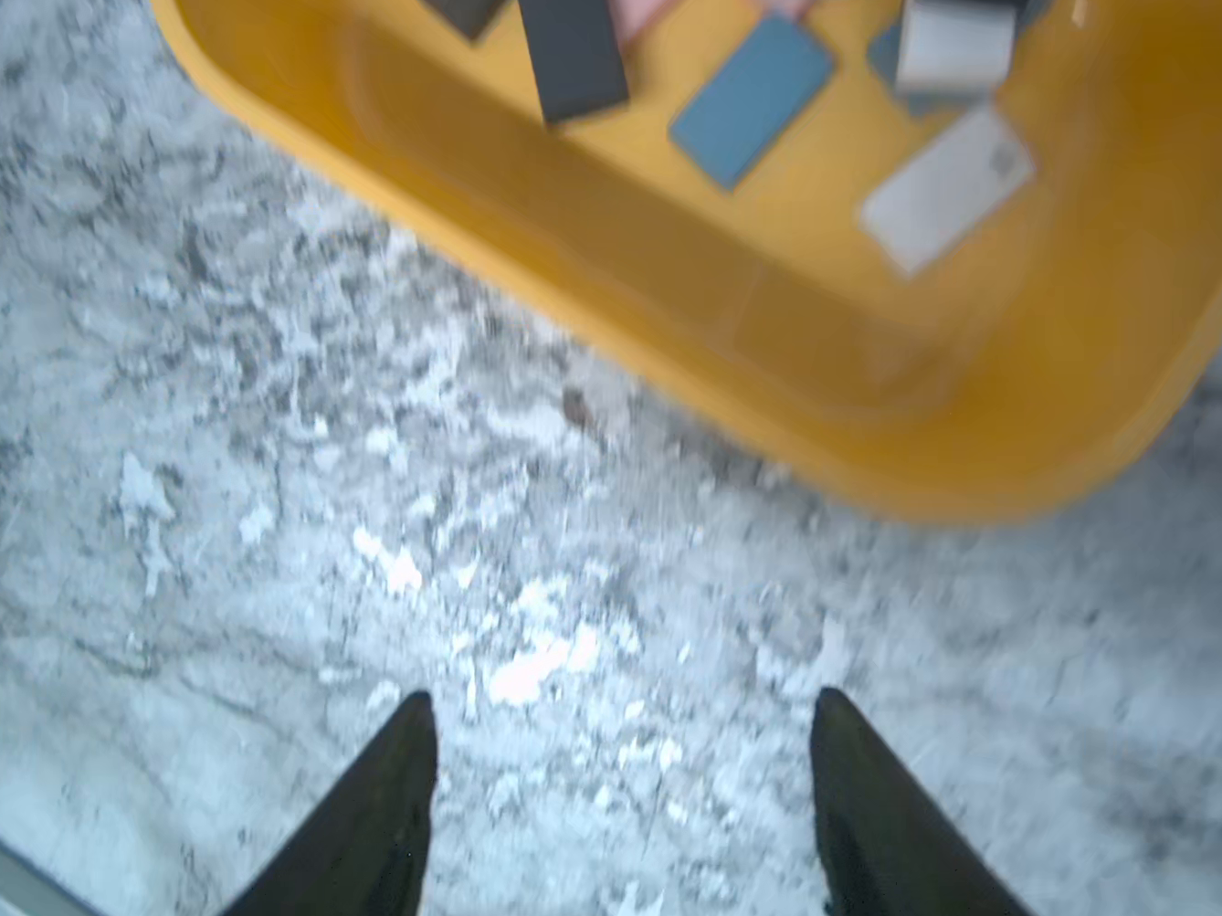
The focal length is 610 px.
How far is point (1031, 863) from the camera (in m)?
0.18
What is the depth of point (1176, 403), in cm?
11.6
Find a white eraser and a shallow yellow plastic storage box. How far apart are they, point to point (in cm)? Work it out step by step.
White eraser: pixel (971, 171), depth ≈ 17.2 cm
Shallow yellow plastic storage box: pixel (965, 391), depth ≈ 17.5 cm
Difference in the image plane ≈ 5.8 cm
Depth difference = 17.5 − 17.2 = 0.3 cm
Straight-line distance = √(difference in the image plane² + depth difference²) = √(5.8² + 0.3²) = 5.8 cm
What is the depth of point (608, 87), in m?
0.17
